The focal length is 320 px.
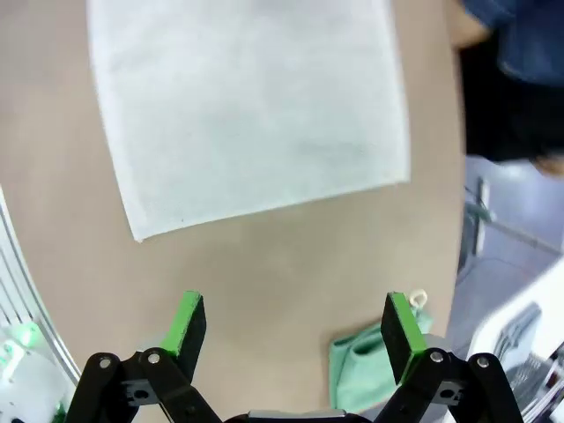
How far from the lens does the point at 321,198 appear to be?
0.36 metres

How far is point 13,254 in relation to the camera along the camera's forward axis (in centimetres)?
37.9

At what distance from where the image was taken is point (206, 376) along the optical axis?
1.271 feet

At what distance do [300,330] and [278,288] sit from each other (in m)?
0.08

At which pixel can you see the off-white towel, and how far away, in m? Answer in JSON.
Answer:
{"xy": [248, 106], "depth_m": 0.309}

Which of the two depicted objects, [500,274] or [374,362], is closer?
[374,362]

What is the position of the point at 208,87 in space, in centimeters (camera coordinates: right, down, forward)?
(-7.4, -12.8, 29.1)

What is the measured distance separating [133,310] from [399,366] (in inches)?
12.44

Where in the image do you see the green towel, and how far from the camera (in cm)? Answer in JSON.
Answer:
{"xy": [366, 374], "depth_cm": 44.9}

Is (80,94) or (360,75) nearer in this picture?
(80,94)

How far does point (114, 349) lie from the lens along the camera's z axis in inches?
13.17

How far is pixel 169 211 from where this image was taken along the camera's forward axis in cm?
31.4

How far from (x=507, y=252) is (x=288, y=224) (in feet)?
7.71

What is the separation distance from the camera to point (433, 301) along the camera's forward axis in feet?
1.61

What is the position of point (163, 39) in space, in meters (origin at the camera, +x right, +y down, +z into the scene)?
(-0.117, -0.174, 0.262)

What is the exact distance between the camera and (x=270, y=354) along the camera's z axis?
40.8cm

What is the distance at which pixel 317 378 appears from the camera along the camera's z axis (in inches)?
17.84

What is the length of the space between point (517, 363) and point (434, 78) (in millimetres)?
810

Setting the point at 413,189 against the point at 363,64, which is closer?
the point at 363,64
